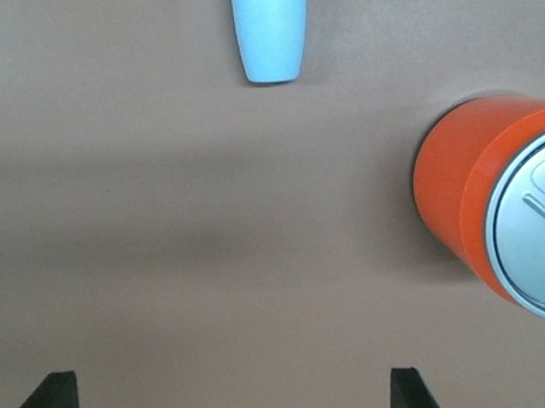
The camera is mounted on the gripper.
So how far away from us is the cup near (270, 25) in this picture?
Seen from the camera, the cup near (270, 25) lies at a depth of 0.500 metres.
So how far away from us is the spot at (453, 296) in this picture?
Seen from the camera, the spot at (453, 296) lies at a depth of 0.630 metres.
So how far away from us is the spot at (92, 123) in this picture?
Seen from the camera, the spot at (92, 123) lies at a depth of 0.592 metres.
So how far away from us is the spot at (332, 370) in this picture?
Seen from the camera, the spot at (332, 370) lies at a depth of 0.658 metres.
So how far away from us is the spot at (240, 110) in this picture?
Seen from the camera, the spot at (240, 110) lies at a depth of 0.584 metres.
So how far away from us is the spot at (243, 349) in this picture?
Seen from the camera, the spot at (243, 349) lies at a depth of 0.654 metres.
